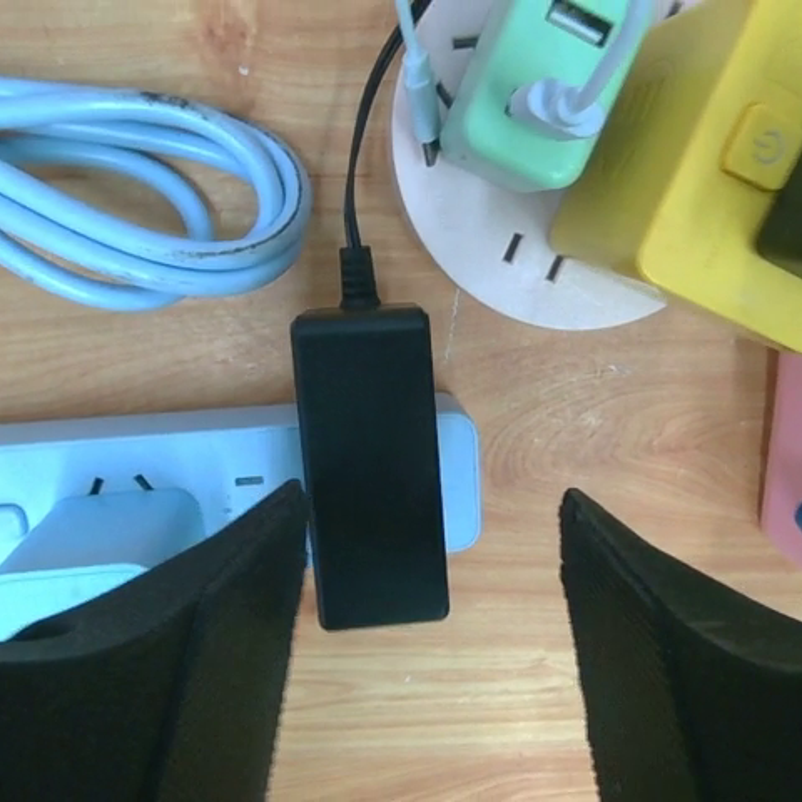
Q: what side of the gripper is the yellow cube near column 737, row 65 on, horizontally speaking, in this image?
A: right
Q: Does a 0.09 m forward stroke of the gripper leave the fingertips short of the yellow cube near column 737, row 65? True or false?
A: false
